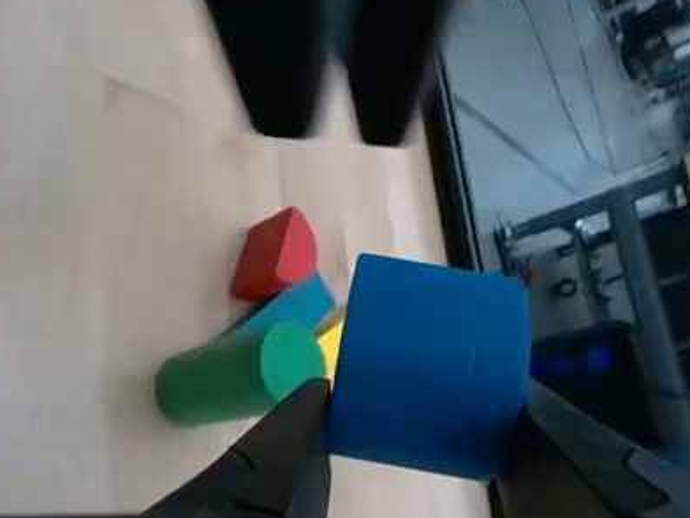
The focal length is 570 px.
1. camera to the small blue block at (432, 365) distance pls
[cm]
The small blue block at (432, 365) sits about 9.0 centimeters away.
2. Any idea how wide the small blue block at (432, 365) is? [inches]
Best guess: 1.2 inches.
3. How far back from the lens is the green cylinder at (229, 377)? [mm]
Maybe 187 millimeters.
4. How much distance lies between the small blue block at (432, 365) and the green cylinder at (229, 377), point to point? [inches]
approx 4.4 inches
